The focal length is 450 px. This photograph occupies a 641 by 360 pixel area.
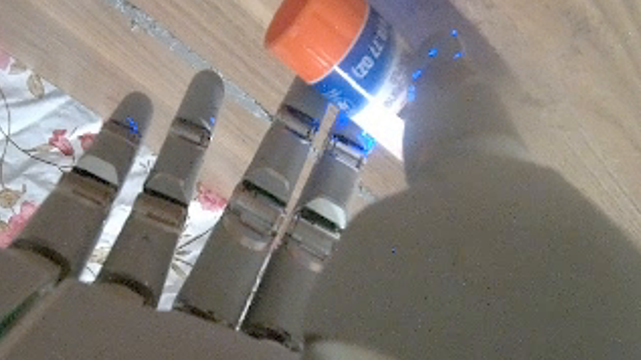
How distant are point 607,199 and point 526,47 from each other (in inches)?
3.78

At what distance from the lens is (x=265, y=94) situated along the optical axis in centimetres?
26.2

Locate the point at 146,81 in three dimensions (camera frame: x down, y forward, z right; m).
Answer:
(-0.066, 0.316, -0.129)

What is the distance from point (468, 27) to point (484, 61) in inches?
0.64

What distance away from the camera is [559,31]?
0.510ft

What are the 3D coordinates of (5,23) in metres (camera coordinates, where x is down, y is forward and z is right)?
(-0.117, 0.326, -0.253)

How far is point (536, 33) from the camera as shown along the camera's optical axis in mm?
159

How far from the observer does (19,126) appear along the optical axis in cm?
41.1

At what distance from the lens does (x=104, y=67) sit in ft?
1.067

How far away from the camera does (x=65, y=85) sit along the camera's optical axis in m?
0.408

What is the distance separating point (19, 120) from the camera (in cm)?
41.1

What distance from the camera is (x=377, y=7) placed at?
171 mm

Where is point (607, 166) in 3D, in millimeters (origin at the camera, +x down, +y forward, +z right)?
(-4, 207, 109)

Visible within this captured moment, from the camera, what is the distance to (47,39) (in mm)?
322
